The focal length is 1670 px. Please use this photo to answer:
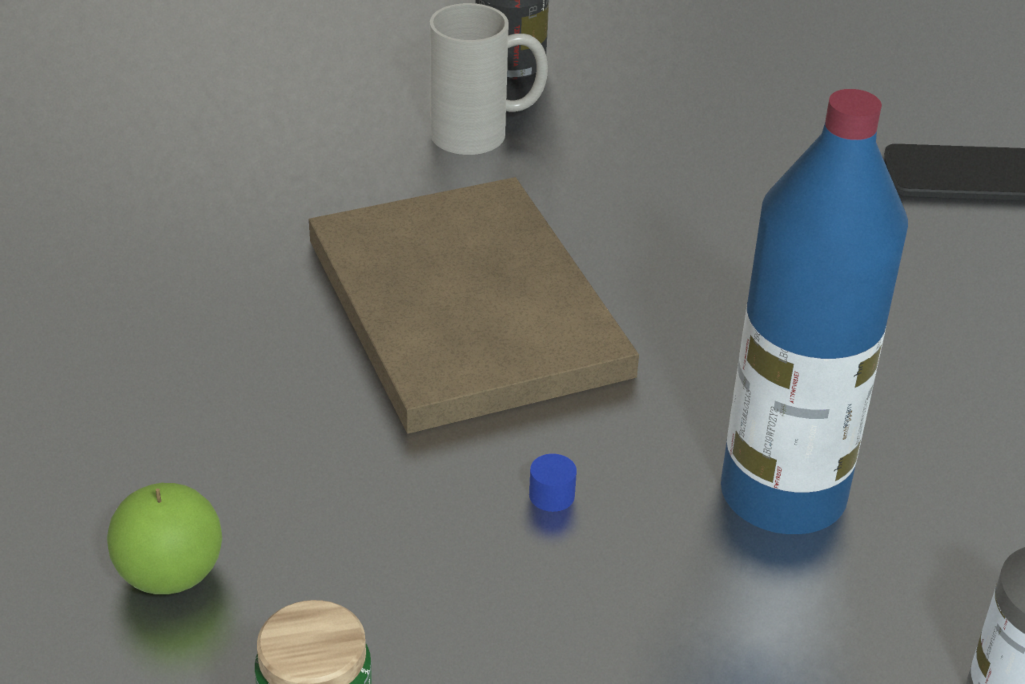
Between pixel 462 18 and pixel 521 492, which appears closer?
pixel 521 492

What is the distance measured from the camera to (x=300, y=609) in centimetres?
90.1

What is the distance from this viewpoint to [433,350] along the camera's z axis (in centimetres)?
122.4

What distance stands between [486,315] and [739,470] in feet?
0.807

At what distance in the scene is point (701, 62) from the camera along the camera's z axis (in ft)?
5.257

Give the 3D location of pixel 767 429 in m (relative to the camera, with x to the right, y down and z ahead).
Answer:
(0.164, 0.056, 1.075)

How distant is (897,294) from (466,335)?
0.355 meters

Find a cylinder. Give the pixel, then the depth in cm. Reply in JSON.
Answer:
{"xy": [552, 482], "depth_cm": 112.1}

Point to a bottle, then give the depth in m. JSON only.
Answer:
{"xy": [814, 326], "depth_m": 1.010}

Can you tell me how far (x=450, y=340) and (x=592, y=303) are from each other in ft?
0.386

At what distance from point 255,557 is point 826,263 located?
0.415 metres

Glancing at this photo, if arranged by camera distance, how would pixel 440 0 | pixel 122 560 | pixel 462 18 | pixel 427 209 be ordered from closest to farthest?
1. pixel 122 560
2. pixel 427 209
3. pixel 462 18
4. pixel 440 0

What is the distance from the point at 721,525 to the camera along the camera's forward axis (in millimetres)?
1128

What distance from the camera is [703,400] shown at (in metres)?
1.227

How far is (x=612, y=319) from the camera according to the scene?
1258 mm

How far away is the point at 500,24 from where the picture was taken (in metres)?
1.439

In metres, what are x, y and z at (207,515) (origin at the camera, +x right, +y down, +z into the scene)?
(-0.191, 0.109, 1.049)

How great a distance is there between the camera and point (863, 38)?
1.647 m

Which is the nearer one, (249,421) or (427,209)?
(249,421)
